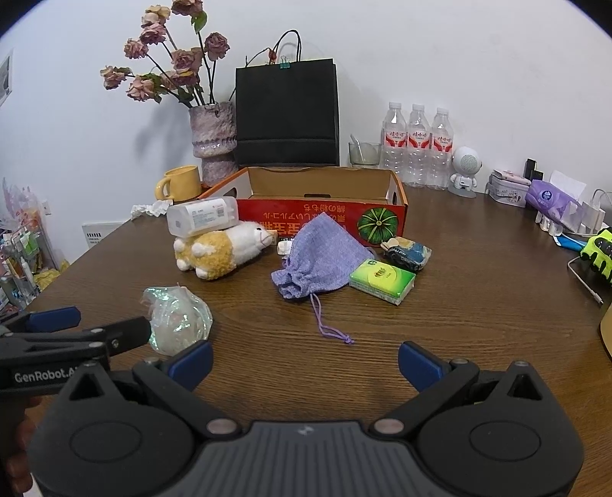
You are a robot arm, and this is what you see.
Q: Bucketing x into two bins where bin 0 is the left half, which does the dark snack packet at (x=407, y=250) fall in, column 1 or column 0?
A: column 1
Q: Where would the dark snack packet at (x=407, y=250) land, bottom or top, once the image is given a quarter-turn clockwise?
A: bottom
